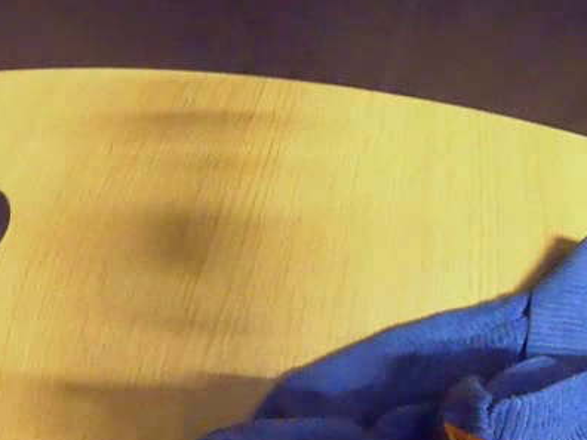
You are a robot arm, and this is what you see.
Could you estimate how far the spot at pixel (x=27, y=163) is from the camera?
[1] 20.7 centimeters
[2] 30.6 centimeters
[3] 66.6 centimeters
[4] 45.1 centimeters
[2] 30.6 centimeters
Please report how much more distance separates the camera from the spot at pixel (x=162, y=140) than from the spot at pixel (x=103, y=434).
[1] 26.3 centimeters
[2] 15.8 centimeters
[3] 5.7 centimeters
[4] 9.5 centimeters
[4] 9.5 centimeters
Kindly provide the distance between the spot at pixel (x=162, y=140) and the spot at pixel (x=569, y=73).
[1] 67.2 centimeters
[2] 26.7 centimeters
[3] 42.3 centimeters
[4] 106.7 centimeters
[2] 26.7 centimeters
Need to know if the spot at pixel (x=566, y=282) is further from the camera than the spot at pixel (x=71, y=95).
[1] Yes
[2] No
[2] No
